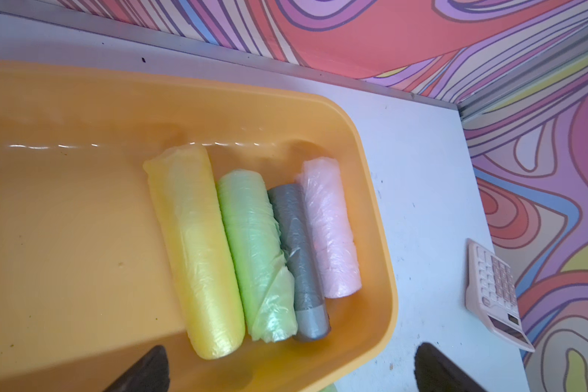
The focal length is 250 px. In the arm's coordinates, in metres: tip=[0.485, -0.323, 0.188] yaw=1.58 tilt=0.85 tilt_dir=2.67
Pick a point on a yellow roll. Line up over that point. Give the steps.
Yellow roll: pixel (197, 254)
Spot straight below the gripper: (217, 324)
Gap right in the image ≈ -0.021 m
Gap up in the image ≈ 0.051 m
Image right, in the arm's axes = (cos(yaw), sin(yaw)) = (cos(1.58), sin(1.58)) = (-0.009, 1.000)
Image up, in the arm's axes = (-sin(yaw), cos(yaw)) = (-1.000, -0.009)
Move = gap right · image right + gap up · image up = -0.021 · (-0.009, 1.000) + 0.051 · (-1.000, -0.009) = (-0.051, -0.021) m
Target = tip + move = (0.485, -0.323) + (-0.051, -0.021) = (0.434, -0.344) m
Distance to move = √((-0.051)² + (-0.021)²) = 0.055 m
Already lined up (within 0.02 m)? 0.055 ≥ 0.02, so no
